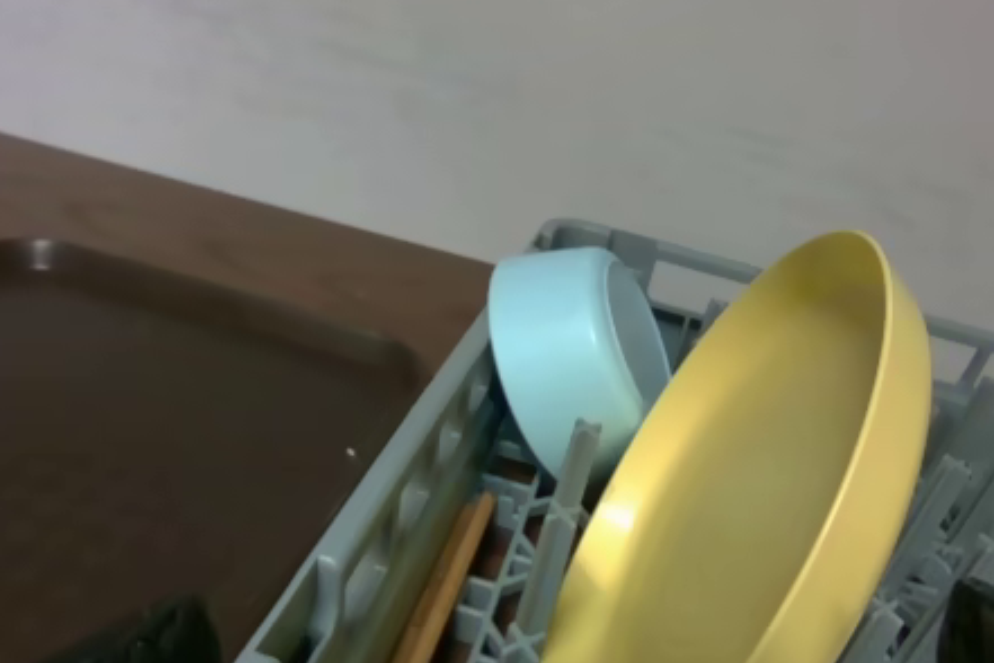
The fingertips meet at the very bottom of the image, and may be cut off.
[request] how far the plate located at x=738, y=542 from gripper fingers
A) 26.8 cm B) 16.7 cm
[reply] B
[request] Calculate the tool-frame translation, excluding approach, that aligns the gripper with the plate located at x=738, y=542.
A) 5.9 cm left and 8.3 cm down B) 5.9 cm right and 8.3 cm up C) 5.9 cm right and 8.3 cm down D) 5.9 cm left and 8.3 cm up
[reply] C
